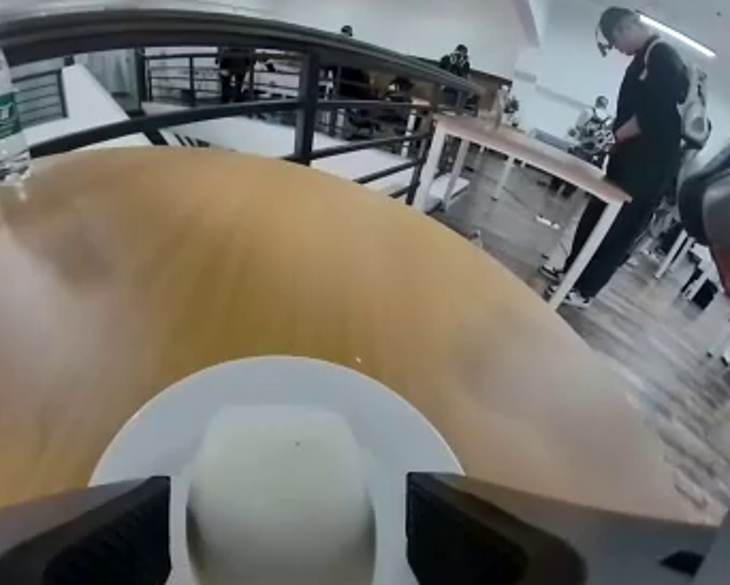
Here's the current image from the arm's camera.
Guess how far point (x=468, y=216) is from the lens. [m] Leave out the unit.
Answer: 2.69
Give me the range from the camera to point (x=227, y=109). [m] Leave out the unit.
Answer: 0.73
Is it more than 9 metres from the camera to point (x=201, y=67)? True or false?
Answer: false
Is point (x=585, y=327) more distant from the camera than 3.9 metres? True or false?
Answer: false
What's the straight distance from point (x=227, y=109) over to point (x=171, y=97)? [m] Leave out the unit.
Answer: 5.32
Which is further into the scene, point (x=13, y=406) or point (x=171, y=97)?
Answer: point (x=171, y=97)
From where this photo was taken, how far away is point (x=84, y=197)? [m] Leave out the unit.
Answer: 0.25
